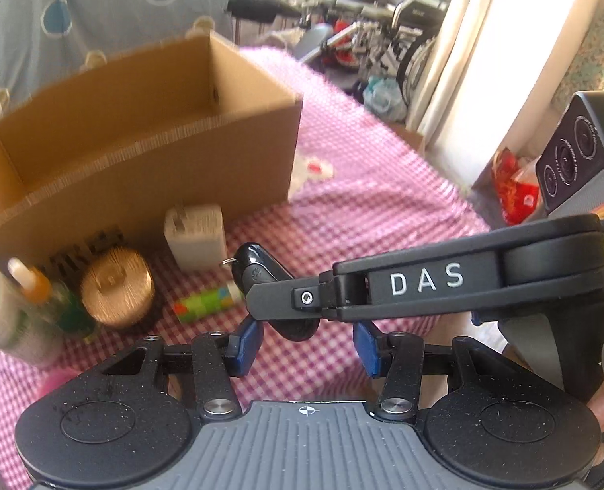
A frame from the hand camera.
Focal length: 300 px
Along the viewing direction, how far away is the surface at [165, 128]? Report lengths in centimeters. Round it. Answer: 32 centimeters
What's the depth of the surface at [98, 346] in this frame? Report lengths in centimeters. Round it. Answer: 18 centimeters
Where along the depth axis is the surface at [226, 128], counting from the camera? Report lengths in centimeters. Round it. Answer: 18 centimeters
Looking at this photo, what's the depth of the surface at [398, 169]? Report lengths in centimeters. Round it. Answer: 33 centimeters
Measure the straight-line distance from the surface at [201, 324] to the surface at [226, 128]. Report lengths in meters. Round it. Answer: 0.14 meters
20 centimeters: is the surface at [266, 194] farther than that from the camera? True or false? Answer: true
